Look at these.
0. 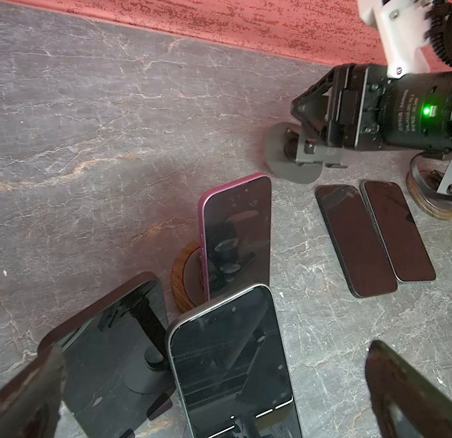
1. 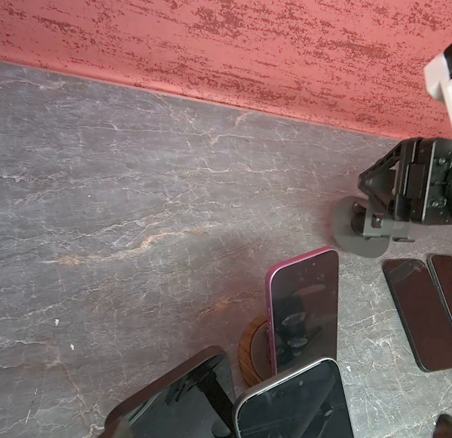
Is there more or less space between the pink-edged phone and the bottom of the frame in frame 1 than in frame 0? Less.
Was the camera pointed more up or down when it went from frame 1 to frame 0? Down.
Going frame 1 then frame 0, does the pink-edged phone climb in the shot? Yes.
